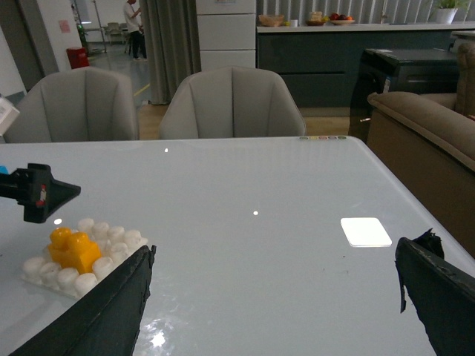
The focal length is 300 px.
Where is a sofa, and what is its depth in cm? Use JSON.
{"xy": [423, 126], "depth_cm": 119.4}
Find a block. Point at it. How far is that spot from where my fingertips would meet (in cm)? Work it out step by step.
Where the fingertips would meet: pixel (261, 247), depth ≈ 10.0 cm
Block: pixel (73, 248), depth ≈ 39.2 cm
Forward = object depth - fingertip depth = 39.2 - 10.0 = 29.2 cm
Right of the fingertips ≈ -22.9 cm
Down from the fingertips ≈ 6.8 cm
Straight-line distance = sqrt(forward^2 + right^2 + down^2) = sqrt(29.2^2 + (-22.9)^2 + 6.8^2) = 37.7 cm
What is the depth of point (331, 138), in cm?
86.3
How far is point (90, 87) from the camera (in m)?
1.028
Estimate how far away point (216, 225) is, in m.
0.532
